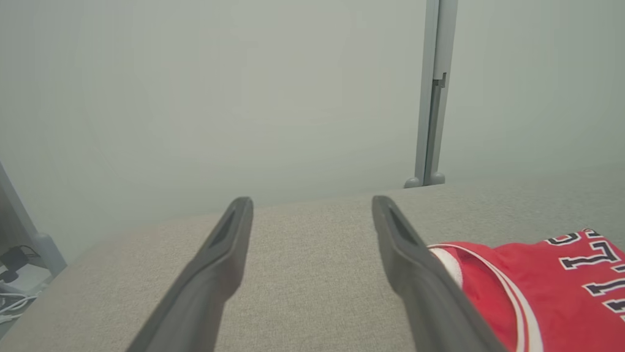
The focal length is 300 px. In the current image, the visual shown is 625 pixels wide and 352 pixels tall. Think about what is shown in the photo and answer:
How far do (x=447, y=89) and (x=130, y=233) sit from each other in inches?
28.73

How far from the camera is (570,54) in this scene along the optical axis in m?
0.71

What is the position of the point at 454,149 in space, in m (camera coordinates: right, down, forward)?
(0.379, -0.070, 0.790)

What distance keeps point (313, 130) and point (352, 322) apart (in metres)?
0.51

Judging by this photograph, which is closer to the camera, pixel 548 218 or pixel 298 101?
pixel 548 218

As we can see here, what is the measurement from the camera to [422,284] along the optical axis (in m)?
0.07

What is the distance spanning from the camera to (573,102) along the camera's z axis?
761 mm

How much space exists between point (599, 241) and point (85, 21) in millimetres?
855

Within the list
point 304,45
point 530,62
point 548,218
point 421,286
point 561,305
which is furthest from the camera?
point 530,62

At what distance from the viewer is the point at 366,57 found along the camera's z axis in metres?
0.67

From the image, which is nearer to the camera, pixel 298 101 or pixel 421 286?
pixel 421 286

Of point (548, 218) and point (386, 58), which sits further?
point (386, 58)

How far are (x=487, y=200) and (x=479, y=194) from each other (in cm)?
2.2

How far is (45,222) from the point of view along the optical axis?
2.325 feet

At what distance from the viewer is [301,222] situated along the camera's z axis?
42.1 cm

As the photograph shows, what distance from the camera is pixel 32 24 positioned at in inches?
21.80

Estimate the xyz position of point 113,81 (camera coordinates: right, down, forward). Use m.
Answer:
(-0.410, -0.195, 0.615)

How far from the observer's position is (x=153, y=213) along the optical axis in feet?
2.42

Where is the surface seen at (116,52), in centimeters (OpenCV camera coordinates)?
(-39.0, -24.7, 59.6)

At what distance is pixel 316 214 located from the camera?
0.44 meters

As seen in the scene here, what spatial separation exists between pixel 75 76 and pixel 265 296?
617mm

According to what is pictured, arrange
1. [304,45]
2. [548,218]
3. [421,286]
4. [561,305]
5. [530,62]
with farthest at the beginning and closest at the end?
[530,62]
[304,45]
[548,218]
[561,305]
[421,286]

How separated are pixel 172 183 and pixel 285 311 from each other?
547 mm
